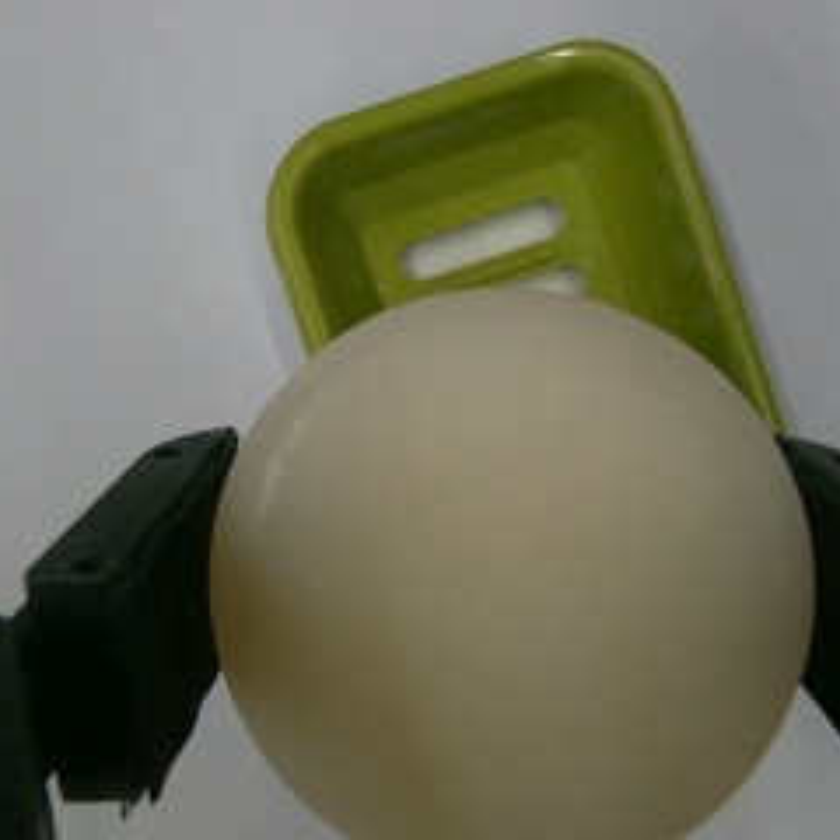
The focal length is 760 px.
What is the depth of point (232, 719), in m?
0.200
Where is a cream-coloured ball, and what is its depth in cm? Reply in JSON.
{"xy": [509, 568], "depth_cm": 7.5}
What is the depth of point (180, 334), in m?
0.200
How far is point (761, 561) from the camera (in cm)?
7.8
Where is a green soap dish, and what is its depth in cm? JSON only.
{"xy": [516, 180], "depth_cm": 19.3}
